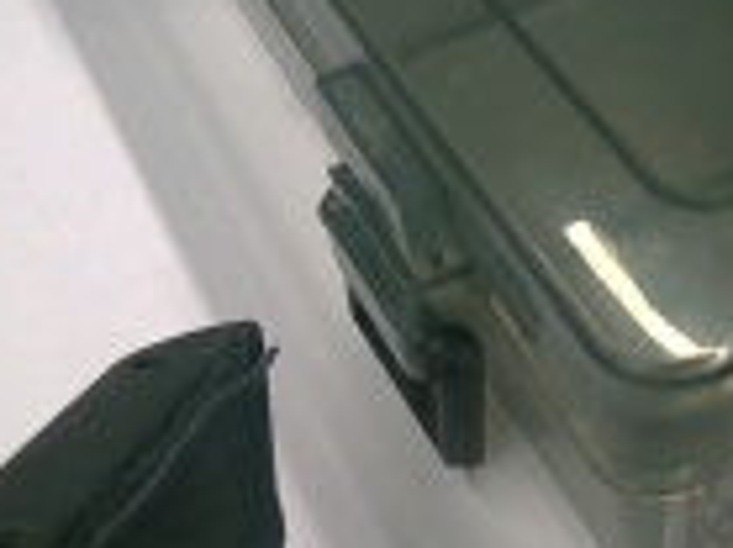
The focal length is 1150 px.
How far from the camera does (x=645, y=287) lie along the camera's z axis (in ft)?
0.289

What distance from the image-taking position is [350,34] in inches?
4.49

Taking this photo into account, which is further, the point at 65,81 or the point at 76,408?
the point at 65,81

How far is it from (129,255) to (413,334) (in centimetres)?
6.3

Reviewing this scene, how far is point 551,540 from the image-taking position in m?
0.129

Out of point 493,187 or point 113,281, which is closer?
point 493,187

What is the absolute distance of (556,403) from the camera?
0.100m

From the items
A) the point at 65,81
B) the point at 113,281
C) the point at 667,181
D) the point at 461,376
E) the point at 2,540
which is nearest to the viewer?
the point at 2,540

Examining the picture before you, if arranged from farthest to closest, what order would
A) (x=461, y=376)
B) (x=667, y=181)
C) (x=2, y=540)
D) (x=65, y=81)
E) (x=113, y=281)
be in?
(x=65, y=81), (x=113, y=281), (x=461, y=376), (x=667, y=181), (x=2, y=540)

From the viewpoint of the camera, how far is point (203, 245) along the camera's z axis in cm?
16.5

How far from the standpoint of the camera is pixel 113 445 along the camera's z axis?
7.2 cm

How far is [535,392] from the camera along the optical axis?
117 mm

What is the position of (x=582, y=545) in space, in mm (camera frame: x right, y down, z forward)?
(25, 31, 128)

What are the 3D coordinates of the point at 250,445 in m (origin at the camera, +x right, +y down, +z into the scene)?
(-0.008, 0.012, 0.085)

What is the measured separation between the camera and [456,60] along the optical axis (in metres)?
0.108

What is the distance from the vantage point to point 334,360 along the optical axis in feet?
0.489

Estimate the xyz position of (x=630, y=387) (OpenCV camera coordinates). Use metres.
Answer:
(0.020, 0.009, 0.085)

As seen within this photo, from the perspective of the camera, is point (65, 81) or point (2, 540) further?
point (65, 81)

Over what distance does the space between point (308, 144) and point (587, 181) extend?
8.3cm

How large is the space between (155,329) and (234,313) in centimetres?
1.0

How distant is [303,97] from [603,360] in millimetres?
96

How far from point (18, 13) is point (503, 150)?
0.419ft

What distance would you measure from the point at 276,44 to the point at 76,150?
0.035 m
